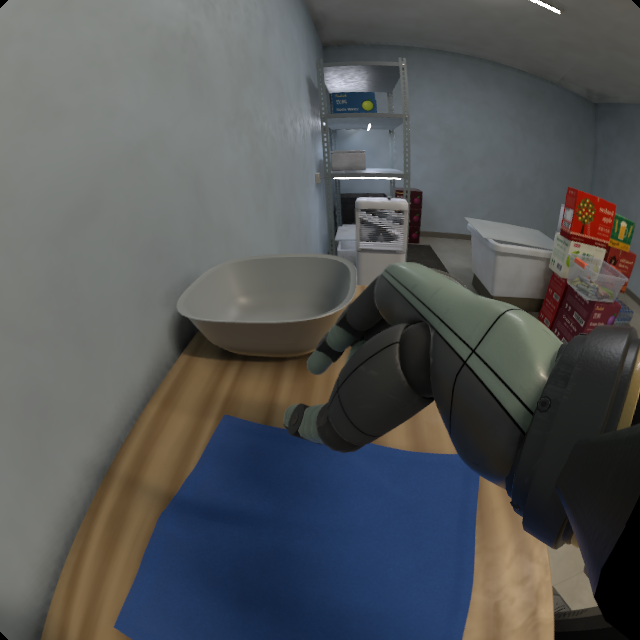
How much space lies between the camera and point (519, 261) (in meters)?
1.504

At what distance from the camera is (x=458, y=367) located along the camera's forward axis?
0.224 ft

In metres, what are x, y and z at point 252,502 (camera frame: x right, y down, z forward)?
(-0.070, 0.190, 0.230)

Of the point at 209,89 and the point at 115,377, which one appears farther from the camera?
the point at 209,89

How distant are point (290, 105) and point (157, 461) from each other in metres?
1.539

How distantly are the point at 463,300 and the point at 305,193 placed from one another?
1677 millimetres

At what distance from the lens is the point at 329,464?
0.878 feet

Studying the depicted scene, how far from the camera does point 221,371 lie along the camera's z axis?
1.336 ft

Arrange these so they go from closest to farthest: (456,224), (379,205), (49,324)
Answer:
(49,324)
(379,205)
(456,224)

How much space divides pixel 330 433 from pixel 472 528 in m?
0.222

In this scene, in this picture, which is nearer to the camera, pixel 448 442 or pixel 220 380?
pixel 448 442

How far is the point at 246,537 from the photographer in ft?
0.648

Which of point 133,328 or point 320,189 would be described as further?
point 320,189

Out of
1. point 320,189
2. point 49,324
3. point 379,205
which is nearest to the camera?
point 49,324

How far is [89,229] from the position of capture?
0.803ft

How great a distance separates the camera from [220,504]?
0.740ft

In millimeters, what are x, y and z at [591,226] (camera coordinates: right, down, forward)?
(1757, -605, 1027)

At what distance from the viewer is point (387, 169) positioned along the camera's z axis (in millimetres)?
2222

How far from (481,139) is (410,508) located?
12.572 ft

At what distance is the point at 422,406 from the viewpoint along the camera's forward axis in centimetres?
9.2

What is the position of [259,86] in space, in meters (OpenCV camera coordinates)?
(-0.218, -0.840, 0.695)

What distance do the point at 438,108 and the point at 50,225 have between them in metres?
3.684

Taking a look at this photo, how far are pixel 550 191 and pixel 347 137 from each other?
2.983m
